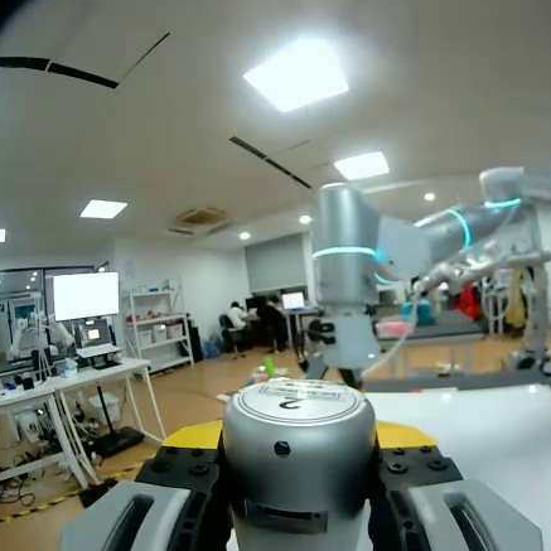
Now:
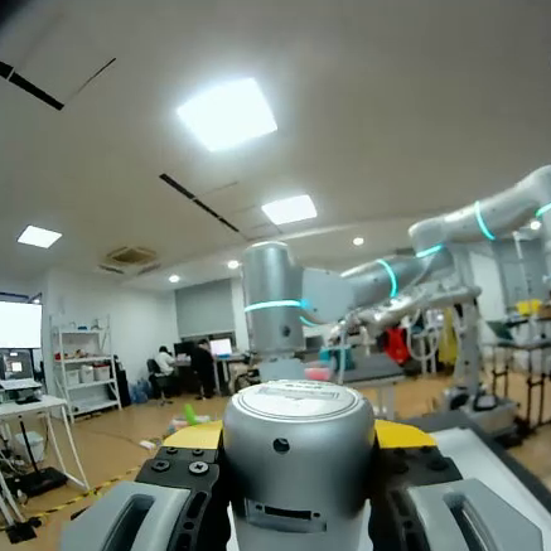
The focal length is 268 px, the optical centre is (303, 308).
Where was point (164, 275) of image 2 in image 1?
[235, 233]
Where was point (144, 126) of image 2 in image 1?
[210, 93]
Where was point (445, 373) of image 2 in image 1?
[512, 335]
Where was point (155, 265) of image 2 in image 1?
[226, 224]
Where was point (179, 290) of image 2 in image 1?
[250, 247]
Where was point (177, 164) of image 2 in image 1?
[246, 127]
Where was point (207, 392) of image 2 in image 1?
[279, 345]
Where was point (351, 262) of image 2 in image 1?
[426, 213]
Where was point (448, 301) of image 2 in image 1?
[521, 264]
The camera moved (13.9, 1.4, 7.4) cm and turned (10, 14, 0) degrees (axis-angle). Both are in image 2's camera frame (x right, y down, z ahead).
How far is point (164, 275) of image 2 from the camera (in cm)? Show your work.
Same point in image 1: (235, 233)
Lens distortion: too large to triangulate
Depth: about 473.5 cm
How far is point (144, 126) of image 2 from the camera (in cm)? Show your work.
Same point in image 1: (210, 93)
Lens distortion: too large to triangulate
Depth: about 138.2 cm
